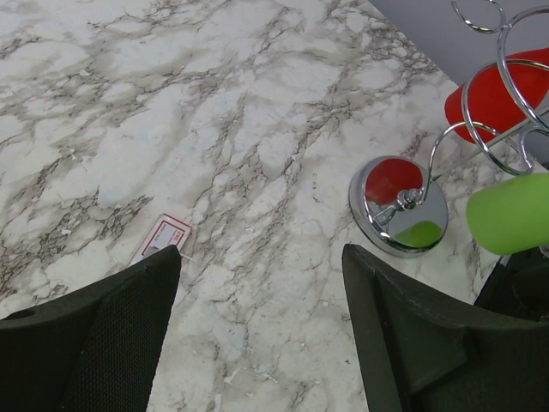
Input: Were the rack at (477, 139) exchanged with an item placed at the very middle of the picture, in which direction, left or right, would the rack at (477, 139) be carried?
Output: left
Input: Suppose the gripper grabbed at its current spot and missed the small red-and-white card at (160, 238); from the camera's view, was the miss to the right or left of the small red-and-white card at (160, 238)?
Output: right
